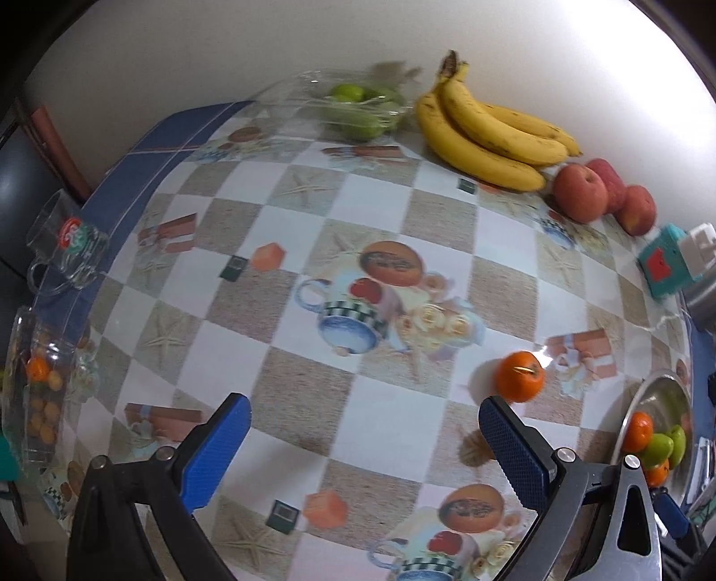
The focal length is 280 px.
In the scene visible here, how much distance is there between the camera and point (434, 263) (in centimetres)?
21.4

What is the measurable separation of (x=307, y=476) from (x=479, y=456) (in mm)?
119

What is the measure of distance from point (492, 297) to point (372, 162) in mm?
184

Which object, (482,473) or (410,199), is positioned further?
(410,199)

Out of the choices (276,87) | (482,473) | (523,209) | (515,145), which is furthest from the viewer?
(276,87)

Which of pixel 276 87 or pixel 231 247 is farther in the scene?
pixel 276 87

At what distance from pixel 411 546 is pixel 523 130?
0.409 m

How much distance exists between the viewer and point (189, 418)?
16.7 cm

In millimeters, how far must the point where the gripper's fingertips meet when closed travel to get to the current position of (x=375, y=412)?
54

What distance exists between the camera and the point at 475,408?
175mm

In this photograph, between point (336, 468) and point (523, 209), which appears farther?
point (523, 209)

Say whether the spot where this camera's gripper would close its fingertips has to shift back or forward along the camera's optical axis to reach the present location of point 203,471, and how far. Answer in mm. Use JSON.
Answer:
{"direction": "back", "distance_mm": 65}

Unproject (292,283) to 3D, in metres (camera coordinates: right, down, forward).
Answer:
(-0.054, -0.024, 0.209)

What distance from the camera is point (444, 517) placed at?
0.145 metres

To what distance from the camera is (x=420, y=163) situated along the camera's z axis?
26.3 cm

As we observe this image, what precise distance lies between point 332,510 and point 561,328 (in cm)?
23.0

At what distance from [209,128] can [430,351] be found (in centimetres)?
45.6

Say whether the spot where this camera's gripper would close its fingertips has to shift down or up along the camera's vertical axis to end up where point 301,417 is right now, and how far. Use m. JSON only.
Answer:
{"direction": "down", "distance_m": 0.034}

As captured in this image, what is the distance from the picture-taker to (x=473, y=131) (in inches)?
8.72

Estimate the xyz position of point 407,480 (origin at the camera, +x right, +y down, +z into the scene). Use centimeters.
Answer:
(3.0, 10.9, 15.6)

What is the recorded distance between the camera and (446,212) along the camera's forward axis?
23.2 centimetres

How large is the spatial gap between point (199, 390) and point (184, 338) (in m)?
0.047

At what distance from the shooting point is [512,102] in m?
0.242

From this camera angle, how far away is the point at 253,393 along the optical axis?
6.99 inches

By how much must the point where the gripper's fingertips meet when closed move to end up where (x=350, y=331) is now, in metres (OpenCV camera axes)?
(-0.008, -0.023, 0.064)

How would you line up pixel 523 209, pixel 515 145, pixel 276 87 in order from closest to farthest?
pixel 515 145, pixel 523 209, pixel 276 87

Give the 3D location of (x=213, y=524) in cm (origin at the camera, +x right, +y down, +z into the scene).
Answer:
(-11.1, 15.7, 13.7)
